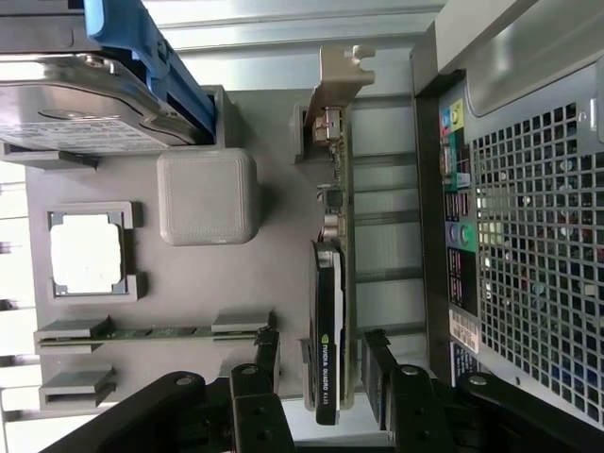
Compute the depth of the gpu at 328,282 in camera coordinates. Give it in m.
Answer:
about 0.176 m
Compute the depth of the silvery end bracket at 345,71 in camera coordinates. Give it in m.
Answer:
about 0.128 m
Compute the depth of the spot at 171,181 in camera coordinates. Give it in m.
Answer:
about 0.109 m
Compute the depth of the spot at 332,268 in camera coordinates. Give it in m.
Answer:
about 0.177 m
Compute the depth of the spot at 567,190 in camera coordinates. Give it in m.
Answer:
about 0.132 m
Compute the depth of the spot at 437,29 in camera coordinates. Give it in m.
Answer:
about 0.194 m
